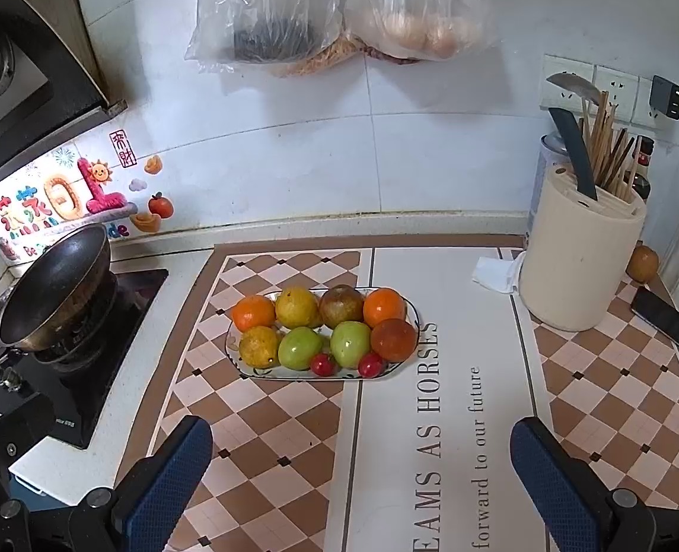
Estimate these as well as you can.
- How much further away from here is the spot at pixel <151, 178> than the phone at <666, 322>? Answer in inches. Format: JSON
- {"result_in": 8.6}
- Roughly how far is the phone at <666, 322> from the cream utensil holder at <579, 262> in the actual scene? Answer in inches. Format: JSON
- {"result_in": 9.8}
- Camera-to-spot at pixel <636, 129> range? Answer in inches. Format: JSON
- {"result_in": 16.7}
- Find the depth of the oval patterned plate at <231, 349>. Answer in inches. Format: JSON
- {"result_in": 19.5}
- Work out how far the oval patterned plate at <231, 349> is from the spot at pixel <631, 361>. Answer in inches. Format: JSON
- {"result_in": 22.9}
- Now find how far the spot at pixel <344, 324> is from the spot at pixel <627, 446>. Answer in inches. Format: JSON
- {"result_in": 15.9}
- The cream utensil holder at <579, 262> — depth? Answer in inches. Format: JSON
- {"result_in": 15.1}
- Checking: how far is the spot at pixel <627, 446> from my camera right now? Answer in inches. Format: JSON
- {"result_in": 12.2}
